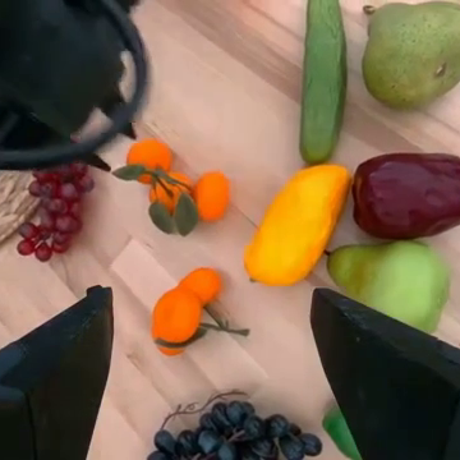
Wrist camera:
Trimming the image from the bottom edge upward, which of the cucumber or the yellow squash stays visible longer? Format: JSON -> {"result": "the cucumber"}
Moving your eyes upward from the bottom of the picture, which do you hit first: the yellow squash or the cucumber? Format: JSON -> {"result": "the yellow squash"}
